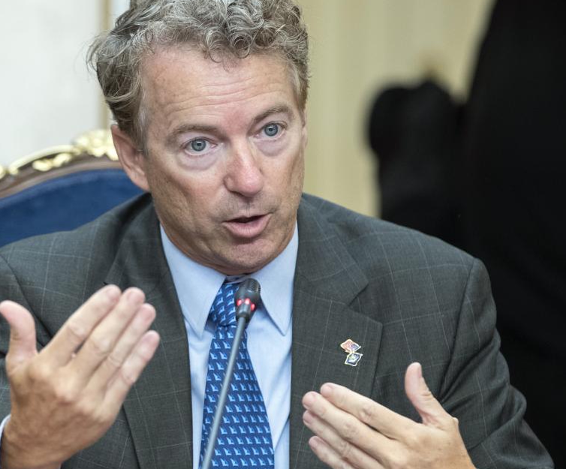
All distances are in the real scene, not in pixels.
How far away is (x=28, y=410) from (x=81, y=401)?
105 millimetres

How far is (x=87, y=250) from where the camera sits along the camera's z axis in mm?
4516

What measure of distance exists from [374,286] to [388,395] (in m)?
0.30

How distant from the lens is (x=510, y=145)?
583 centimetres

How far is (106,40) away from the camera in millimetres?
4414

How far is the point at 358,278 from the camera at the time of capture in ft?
14.6

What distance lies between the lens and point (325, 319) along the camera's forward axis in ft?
14.0

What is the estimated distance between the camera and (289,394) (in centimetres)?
420

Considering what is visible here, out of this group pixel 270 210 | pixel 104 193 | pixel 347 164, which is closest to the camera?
pixel 270 210

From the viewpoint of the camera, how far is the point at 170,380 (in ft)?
13.6

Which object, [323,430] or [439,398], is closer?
[323,430]

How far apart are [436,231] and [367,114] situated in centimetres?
116

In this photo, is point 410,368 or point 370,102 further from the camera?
point 370,102

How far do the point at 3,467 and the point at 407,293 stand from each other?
1.04 meters

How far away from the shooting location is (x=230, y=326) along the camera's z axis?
4190 millimetres

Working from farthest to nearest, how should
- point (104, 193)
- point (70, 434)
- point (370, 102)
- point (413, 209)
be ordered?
point (370, 102)
point (413, 209)
point (104, 193)
point (70, 434)

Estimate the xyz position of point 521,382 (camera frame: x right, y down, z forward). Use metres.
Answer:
(0.59, 0.37, 5.90)

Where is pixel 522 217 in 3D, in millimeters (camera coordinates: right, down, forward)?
(589, -41, 5828)

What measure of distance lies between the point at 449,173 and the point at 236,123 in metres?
3.29

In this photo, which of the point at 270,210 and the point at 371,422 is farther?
the point at 270,210

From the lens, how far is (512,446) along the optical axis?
407 centimetres

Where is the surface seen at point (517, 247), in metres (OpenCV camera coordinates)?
(0.58, 0.03, 5.84)

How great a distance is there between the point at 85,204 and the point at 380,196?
2.56m
